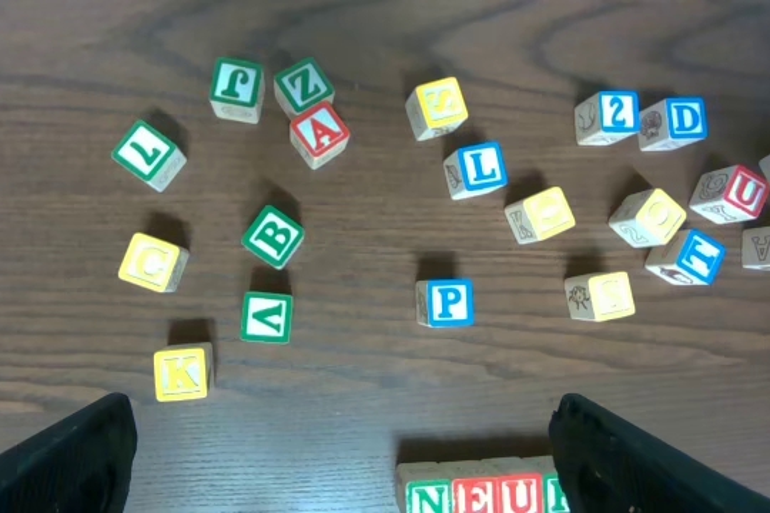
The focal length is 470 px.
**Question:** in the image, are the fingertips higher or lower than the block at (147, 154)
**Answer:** lower

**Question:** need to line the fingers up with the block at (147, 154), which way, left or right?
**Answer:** left

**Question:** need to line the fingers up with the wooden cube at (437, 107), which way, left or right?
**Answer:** right

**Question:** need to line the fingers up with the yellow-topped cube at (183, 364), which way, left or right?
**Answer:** left

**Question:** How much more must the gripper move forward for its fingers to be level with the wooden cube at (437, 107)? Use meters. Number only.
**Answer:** 0.251

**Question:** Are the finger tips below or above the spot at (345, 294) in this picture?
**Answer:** below

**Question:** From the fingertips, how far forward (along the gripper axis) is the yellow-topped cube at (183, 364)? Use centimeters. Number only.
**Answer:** 15.2

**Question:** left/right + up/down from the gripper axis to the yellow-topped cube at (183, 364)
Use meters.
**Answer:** left by 0.094 / down by 0.110

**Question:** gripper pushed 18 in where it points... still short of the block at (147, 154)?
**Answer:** nope

